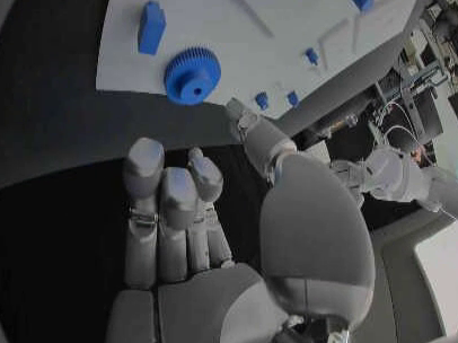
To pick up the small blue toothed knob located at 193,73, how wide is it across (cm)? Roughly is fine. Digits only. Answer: 6
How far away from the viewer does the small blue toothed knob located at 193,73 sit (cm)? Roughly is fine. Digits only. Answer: 12
